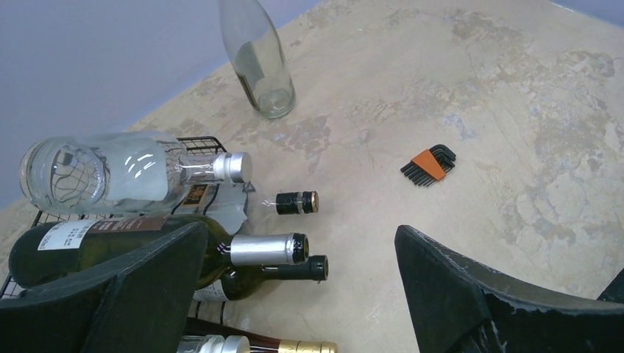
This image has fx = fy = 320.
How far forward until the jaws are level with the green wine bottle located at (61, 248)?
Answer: 0.068 meters
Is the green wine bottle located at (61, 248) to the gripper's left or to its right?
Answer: Left
